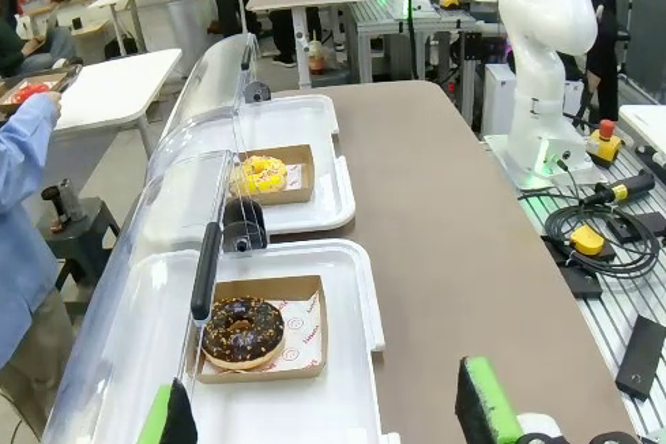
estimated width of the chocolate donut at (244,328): 3 inches
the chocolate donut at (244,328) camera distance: 20 inches
